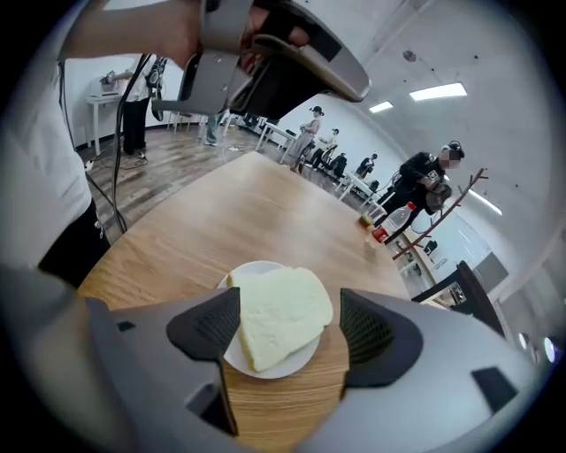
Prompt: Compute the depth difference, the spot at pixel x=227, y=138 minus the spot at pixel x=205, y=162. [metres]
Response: About 1.19 meters.

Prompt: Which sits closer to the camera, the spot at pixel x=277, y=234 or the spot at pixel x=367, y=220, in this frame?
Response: The spot at pixel x=277, y=234 is closer.

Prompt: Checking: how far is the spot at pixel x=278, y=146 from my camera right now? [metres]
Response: Depth: 4.67 meters.

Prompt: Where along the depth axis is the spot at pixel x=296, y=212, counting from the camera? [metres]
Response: The depth is 0.39 meters.

